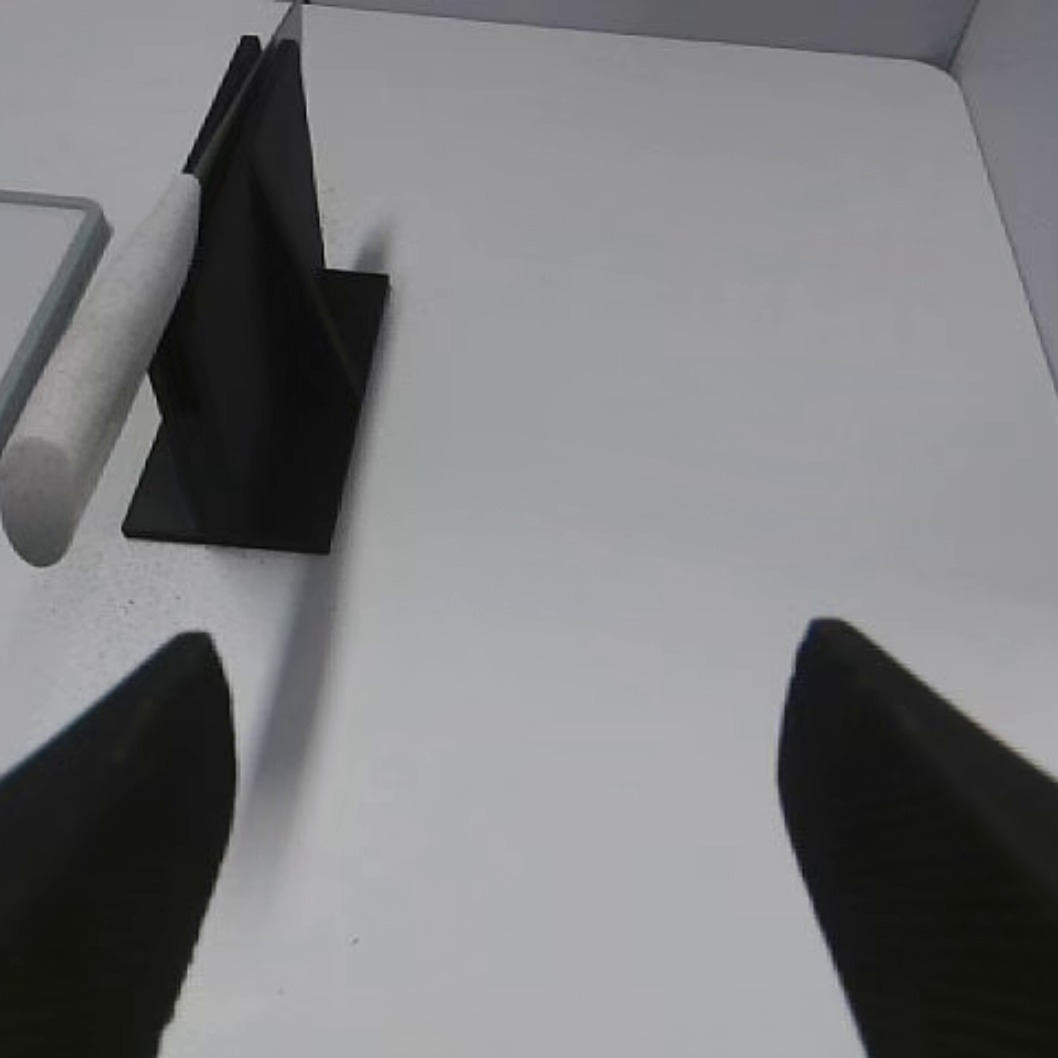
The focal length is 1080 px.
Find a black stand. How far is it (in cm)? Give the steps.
Position in the image: (267, 331)
Endpoints: (226, 545), (308, 126)
Size in pixels = sqrt((308 - 226)^2 + (545 - 126)^2) = 427 px
Real size ≈ 17.5 cm
Depth = focal length * real size / size in pixels = 1080 * 17.5 / 427 = 44.3 cm
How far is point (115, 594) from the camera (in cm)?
39.8
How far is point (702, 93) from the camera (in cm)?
61.2
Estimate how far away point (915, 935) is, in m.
0.088
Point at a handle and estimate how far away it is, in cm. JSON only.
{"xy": [104, 364], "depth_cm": 26.9}
